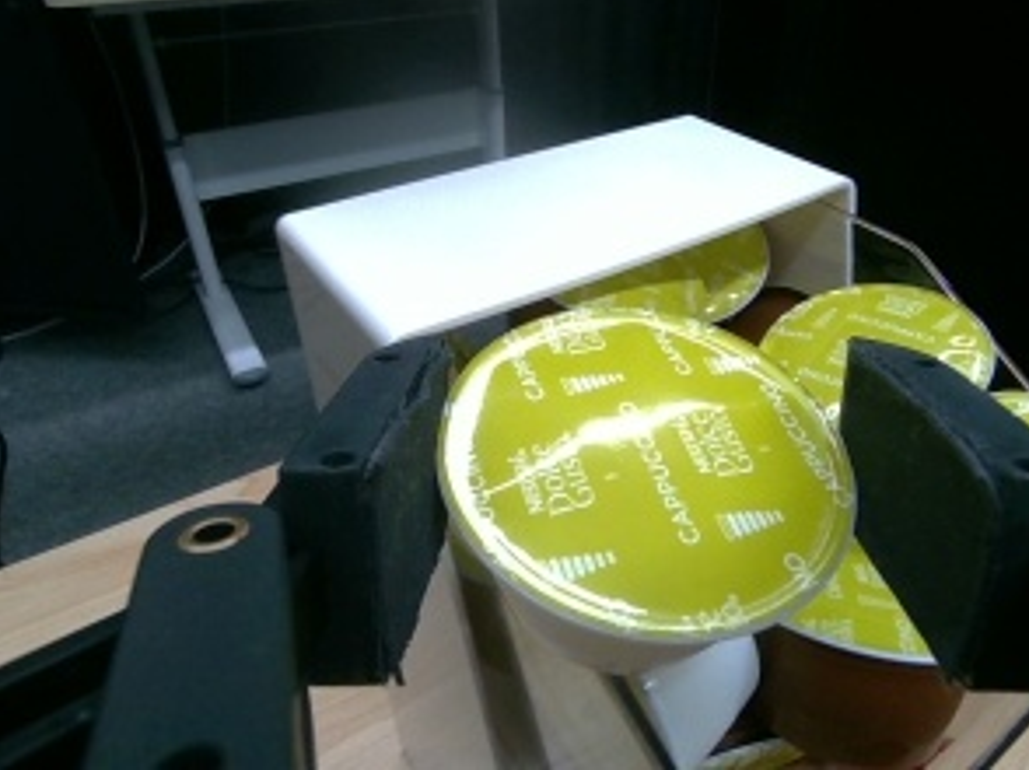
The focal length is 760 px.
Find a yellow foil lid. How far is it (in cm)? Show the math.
Location: (645, 463)
Endpoints: (442, 477), (848, 477)
Size in pixels = 848 - 442 = 406 px
Actual size: about 4.7 cm
Distance from the camera = focal length * actual size / size in pixels = 760 * 4.7 / 406 = 8.8 cm
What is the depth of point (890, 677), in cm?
12.7
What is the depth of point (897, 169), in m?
1.462
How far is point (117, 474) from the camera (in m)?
1.309
